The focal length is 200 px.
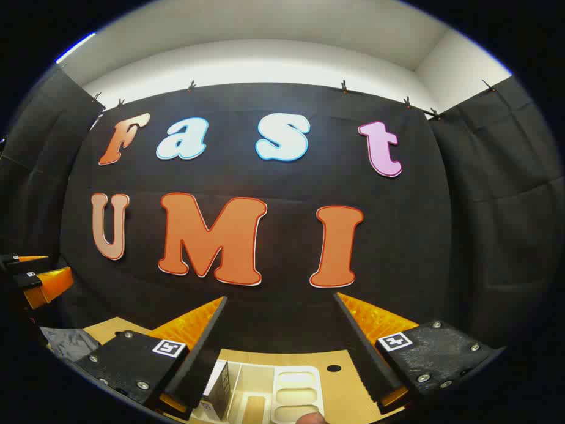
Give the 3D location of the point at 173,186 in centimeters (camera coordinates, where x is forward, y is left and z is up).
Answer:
(60.6, 37.8, 10.0)

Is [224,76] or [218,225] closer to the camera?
[218,225]

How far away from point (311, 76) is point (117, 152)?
3.281 feet

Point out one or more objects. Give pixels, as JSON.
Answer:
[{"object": "book", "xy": [224, 380]}, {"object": "bookshelf", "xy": [297, 390]}, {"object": "tabletop", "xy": [337, 386]}]

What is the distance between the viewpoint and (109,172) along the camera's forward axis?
586 millimetres

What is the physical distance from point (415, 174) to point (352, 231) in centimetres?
38.9

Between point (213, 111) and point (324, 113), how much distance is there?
1.441ft

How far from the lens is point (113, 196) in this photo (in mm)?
569

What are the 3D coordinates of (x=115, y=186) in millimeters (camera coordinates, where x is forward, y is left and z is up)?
(584, 681, 123)

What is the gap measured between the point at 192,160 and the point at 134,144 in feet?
1.086

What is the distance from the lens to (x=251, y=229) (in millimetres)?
594

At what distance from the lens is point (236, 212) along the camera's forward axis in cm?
59.6

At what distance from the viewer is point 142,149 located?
2.016 feet

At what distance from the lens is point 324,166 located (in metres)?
0.626

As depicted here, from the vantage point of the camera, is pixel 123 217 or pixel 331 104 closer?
pixel 123 217

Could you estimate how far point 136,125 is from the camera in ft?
2.036

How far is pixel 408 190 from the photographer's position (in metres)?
0.628
